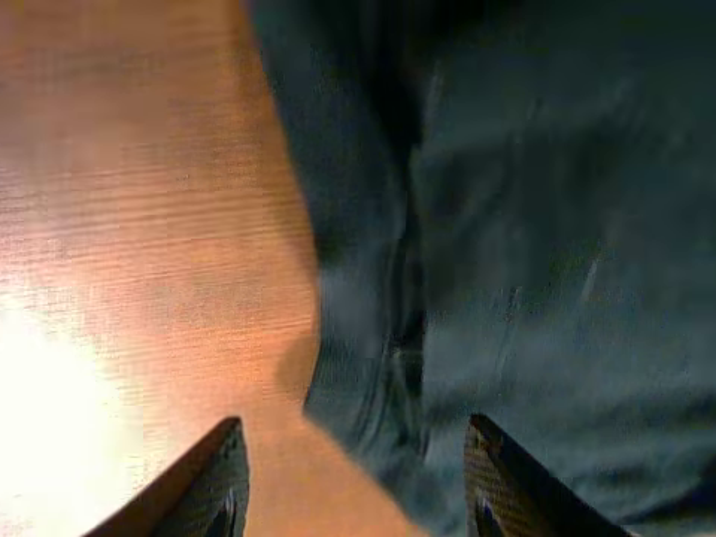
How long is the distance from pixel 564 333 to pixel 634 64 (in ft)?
0.26

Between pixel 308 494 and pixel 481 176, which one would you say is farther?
pixel 308 494

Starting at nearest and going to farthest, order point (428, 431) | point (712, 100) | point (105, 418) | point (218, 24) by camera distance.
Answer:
point (218, 24), point (712, 100), point (105, 418), point (428, 431)

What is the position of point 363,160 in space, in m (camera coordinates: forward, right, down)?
(0.117, 0.001, -0.026)

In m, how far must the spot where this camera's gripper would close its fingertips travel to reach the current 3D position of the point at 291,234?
0.05

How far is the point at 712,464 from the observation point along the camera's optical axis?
19.9 centimetres

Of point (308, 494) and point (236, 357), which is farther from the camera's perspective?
point (308, 494)

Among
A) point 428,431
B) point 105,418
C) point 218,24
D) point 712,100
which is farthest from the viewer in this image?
point 428,431

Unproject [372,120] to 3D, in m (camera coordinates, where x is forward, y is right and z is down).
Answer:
(0.113, 0.003, -0.035)

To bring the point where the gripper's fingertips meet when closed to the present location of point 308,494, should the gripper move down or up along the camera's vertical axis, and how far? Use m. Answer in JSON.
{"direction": "down", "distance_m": 0.049}

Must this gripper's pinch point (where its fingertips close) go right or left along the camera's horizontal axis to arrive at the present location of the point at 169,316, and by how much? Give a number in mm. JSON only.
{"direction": "left", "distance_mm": 50}

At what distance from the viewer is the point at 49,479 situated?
0.503ft

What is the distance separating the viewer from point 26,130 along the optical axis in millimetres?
103

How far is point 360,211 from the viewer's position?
12.3cm

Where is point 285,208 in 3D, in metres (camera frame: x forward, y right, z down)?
(0.120, -0.018, -0.015)

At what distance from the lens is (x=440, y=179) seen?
12.3 centimetres

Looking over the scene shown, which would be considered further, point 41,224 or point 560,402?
point 560,402

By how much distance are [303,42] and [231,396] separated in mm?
102

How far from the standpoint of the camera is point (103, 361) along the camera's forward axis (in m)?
0.13

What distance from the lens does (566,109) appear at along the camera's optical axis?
118 millimetres

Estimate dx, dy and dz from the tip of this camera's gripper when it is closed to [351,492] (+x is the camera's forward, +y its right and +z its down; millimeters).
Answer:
(84, -2, 50)

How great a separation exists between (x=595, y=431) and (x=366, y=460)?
8.6cm

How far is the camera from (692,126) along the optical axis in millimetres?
125

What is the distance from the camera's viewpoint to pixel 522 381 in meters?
0.16

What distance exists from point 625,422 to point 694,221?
0.08 metres

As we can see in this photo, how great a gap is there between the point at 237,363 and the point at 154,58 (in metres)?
0.08

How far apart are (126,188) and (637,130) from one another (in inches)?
5.00
